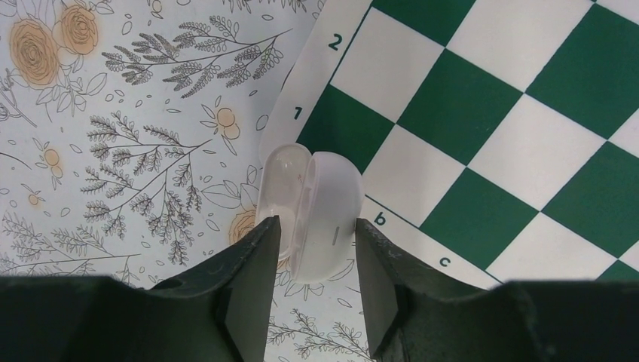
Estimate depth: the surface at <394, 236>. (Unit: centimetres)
The depth is 16.3 centimetres.
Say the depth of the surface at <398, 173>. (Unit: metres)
I'd say 0.154 metres.
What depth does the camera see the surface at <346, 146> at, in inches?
Around 6.2 inches.
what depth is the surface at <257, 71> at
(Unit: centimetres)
16.2 centimetres, roughly.
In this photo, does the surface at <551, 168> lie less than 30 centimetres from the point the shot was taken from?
yes
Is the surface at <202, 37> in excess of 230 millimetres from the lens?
no
